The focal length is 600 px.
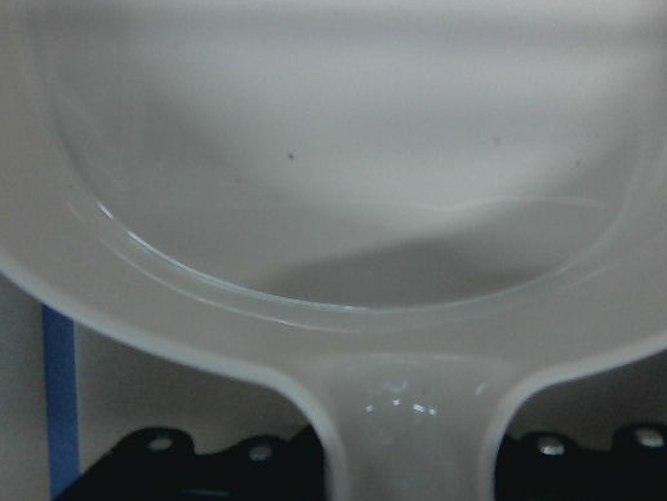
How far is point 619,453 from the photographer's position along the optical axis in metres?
0.103

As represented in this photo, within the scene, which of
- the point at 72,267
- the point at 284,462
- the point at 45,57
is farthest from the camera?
the point at 45,57

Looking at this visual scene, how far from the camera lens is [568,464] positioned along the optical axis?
0.102 meters

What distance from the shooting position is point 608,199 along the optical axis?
18.5 cm

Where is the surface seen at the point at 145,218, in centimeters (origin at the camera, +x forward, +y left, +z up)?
(18.3, 5.6, 0.9)

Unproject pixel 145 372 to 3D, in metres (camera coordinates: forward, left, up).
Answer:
(0.199, 0.061, -0.040)

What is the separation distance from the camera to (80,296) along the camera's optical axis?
141 mm

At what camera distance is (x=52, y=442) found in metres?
0.197

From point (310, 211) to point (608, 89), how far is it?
3.98 inches

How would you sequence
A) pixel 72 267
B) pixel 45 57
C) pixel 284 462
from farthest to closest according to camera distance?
pixel 45 57 > pixel 72 267 > pixel 284 462

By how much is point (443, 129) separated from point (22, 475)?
0.571 ft

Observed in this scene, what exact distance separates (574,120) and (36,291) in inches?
6.24

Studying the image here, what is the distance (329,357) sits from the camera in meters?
0.132

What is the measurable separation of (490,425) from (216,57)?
0.131m

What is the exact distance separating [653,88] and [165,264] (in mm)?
160

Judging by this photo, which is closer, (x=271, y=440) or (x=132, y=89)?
(x=271, y=440)

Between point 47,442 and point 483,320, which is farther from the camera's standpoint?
point 47,442

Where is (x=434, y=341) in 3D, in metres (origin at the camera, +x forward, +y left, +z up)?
(0.150, -0.025, -0.023)

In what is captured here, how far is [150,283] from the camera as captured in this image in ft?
0.552

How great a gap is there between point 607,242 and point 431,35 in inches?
3.25

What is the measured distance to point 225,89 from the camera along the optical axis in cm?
18.4

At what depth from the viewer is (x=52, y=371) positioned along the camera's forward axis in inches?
7.75

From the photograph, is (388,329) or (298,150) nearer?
(388,329)
